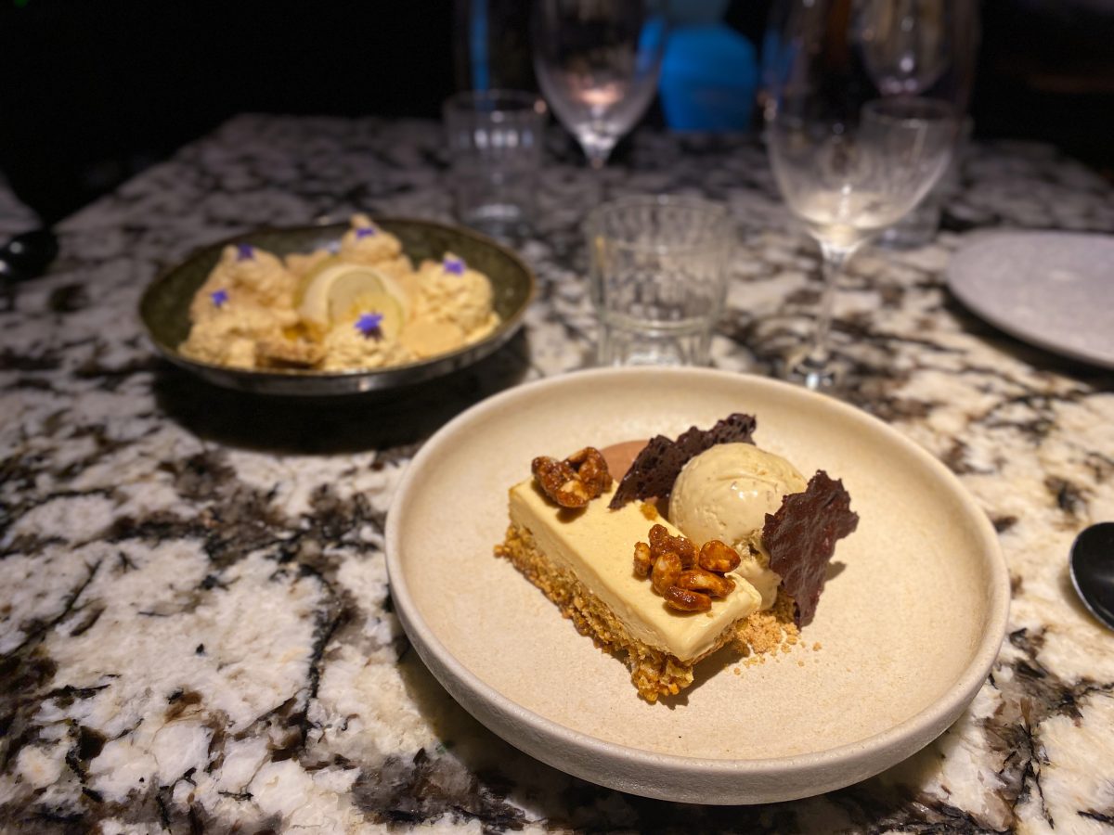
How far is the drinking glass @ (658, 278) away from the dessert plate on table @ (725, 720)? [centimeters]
26.1
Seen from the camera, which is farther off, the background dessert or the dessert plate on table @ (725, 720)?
background dessert
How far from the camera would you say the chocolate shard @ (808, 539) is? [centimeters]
39.1
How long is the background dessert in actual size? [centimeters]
14.7
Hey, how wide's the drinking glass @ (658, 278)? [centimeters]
8.6
